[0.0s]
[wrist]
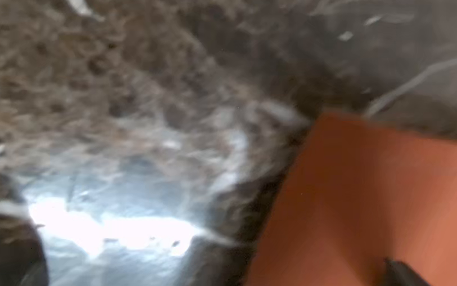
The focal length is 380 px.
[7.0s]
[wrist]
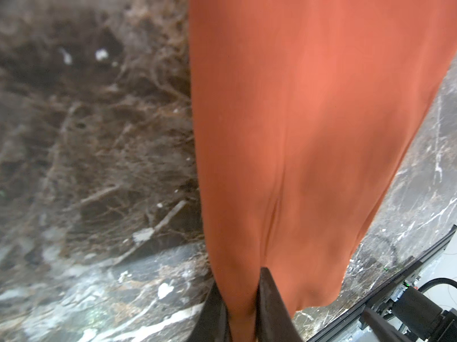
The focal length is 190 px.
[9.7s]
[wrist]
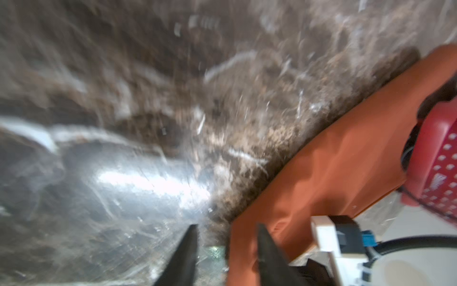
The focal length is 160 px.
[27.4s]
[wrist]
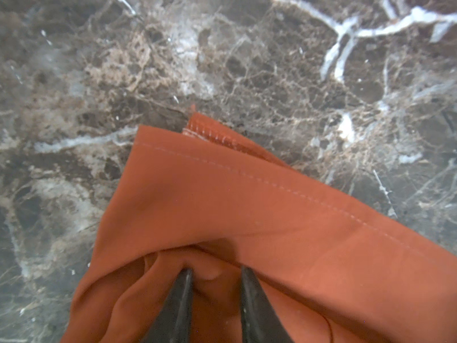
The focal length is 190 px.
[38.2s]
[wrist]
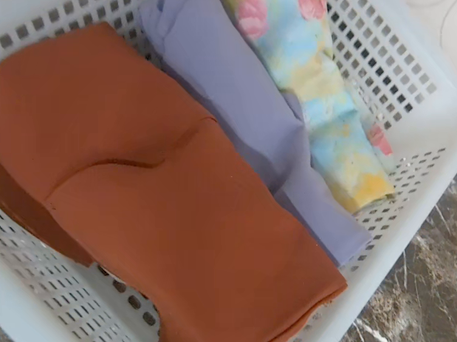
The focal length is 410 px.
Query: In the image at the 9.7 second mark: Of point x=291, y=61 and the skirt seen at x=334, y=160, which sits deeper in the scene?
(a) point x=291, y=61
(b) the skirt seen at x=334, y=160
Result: (b)
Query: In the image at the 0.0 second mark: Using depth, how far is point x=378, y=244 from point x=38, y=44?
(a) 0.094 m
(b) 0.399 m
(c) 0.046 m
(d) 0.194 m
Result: (a)
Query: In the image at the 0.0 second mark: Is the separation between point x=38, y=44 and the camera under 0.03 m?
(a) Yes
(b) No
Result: (b)
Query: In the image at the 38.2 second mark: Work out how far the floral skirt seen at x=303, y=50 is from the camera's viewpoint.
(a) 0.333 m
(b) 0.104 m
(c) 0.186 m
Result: (a)
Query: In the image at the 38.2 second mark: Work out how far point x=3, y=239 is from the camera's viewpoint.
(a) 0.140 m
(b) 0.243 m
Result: (b)
